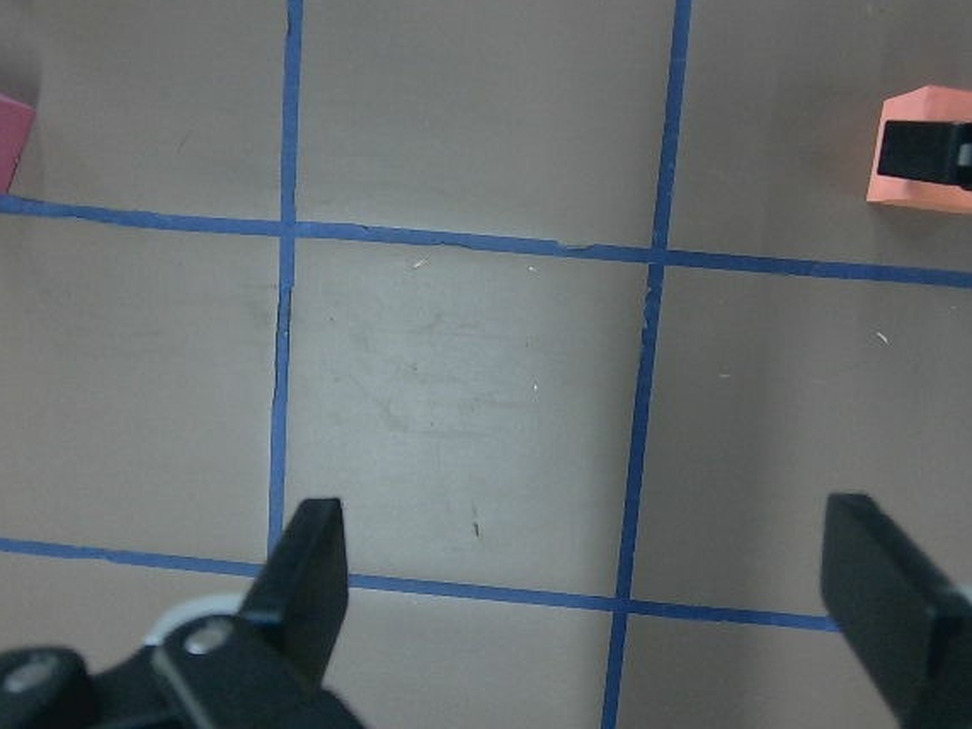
Operator: how far to the orange block at <933, 103> from gripper tips in each direction
In mm, please. Digits only. Positive means right and up and forward.
Robot: 203, 96, 303
